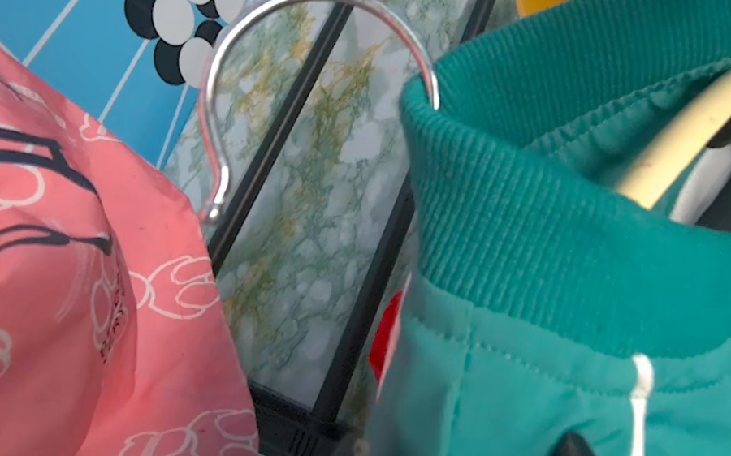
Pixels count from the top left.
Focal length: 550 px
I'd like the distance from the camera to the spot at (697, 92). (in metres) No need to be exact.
0.12

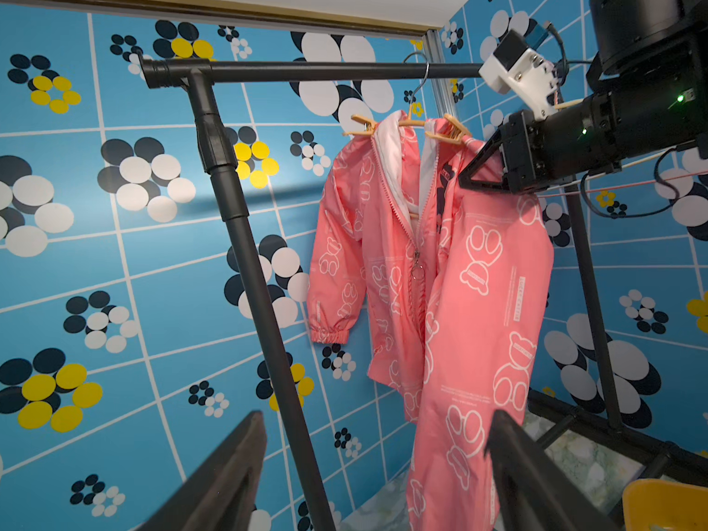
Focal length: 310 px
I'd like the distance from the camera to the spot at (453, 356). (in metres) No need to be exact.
0.31

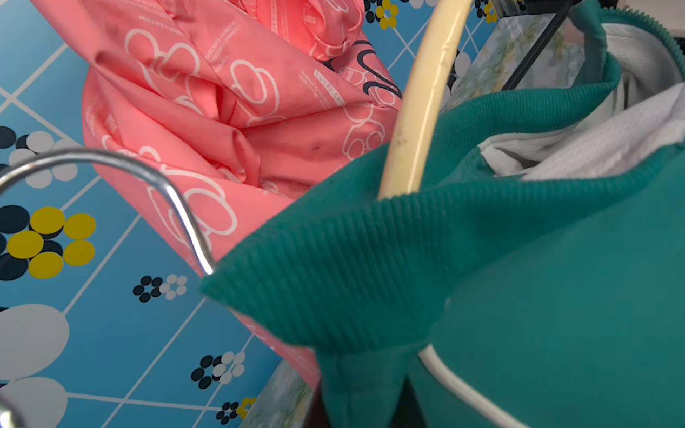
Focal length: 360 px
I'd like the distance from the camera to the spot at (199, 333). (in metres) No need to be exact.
0.63

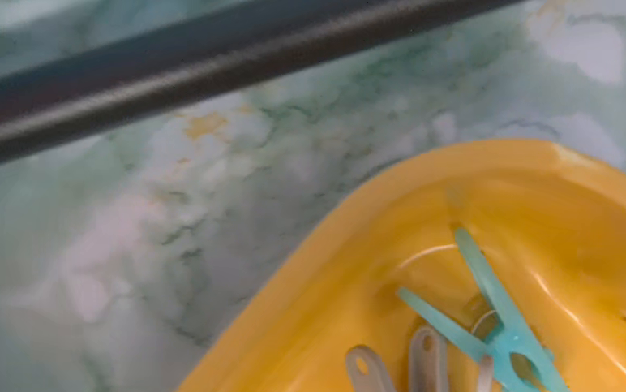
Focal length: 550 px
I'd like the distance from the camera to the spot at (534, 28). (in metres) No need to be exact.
0.17

